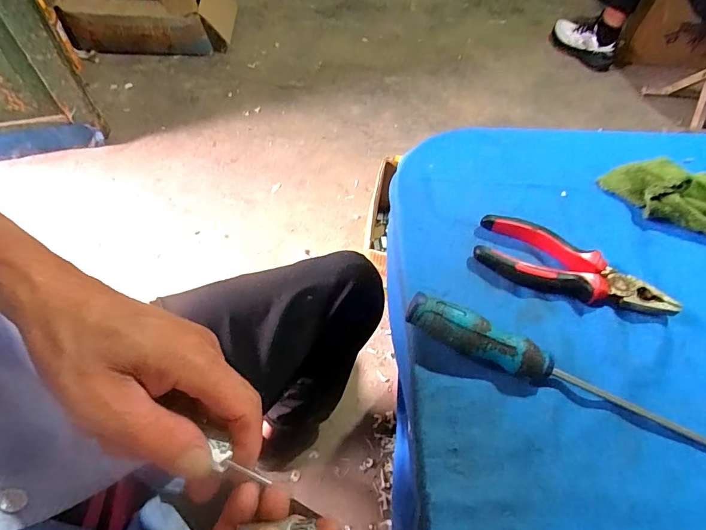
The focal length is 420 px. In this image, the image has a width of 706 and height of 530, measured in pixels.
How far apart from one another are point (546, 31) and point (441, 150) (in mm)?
1718

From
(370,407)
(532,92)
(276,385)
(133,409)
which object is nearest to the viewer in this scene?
(133,409)

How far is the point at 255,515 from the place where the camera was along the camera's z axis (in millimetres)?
241

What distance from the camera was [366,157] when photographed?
4.390 ft

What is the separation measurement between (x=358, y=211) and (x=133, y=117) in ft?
2.847

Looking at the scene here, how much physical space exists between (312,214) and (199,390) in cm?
99.2

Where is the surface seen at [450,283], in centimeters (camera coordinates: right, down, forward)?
(8.1, 1.5, 34.8)

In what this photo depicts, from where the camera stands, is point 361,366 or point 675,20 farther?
point 675,20

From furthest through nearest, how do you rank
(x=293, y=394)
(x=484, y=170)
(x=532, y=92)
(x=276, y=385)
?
(x=532, y=92) → (x=293, y=394) → (x=276, y=385) → (x=484, y=170)

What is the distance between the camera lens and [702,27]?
4.746ft

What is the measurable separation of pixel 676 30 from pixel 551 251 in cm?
170.6

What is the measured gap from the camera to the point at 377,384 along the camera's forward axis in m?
0.937

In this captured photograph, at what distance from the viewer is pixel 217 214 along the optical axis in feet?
3.851

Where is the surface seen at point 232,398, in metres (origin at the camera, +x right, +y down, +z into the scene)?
(-0.065, 0.072, 0.224)

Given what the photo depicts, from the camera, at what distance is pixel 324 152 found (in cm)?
132.1

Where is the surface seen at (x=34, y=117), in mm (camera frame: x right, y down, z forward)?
(-882, -409, 1153)

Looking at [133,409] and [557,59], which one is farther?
[557,59]

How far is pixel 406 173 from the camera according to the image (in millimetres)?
416

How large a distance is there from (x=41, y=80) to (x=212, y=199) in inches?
20.17

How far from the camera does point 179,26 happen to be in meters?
1.436

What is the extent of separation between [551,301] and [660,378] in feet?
0.300

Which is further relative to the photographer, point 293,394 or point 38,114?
point 38,114

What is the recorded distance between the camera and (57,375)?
0.655 ft
